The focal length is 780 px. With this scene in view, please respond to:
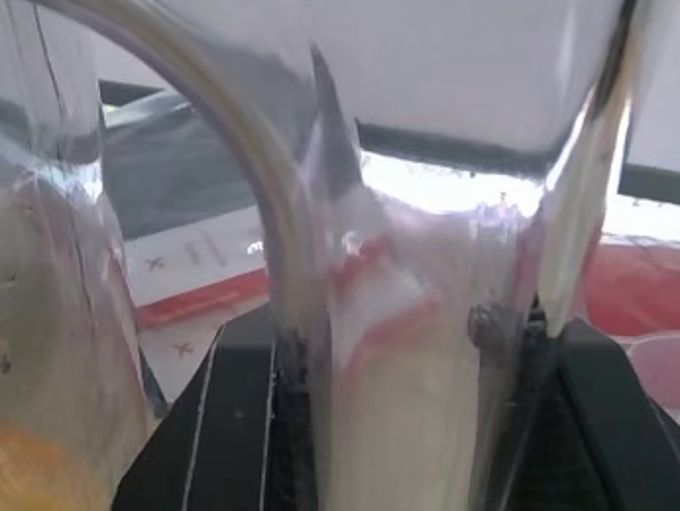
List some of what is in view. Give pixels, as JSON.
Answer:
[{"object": "blender jar", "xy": [415, 293]}]

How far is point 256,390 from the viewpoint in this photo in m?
0.07

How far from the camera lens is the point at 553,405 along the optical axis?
7.2 centimetres

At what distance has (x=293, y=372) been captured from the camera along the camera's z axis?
2.90 inches

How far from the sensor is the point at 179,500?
0.06 meters

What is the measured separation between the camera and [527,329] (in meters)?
0.07

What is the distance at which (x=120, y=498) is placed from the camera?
0.197 ft

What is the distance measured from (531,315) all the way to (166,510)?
0.127 feet

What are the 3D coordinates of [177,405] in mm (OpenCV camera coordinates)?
(-14, 13, 67)

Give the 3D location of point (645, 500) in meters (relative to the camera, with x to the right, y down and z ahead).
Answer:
(0.024, 0.019, 0.061)

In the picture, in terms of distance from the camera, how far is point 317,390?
7.5 cm

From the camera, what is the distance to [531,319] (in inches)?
2.97
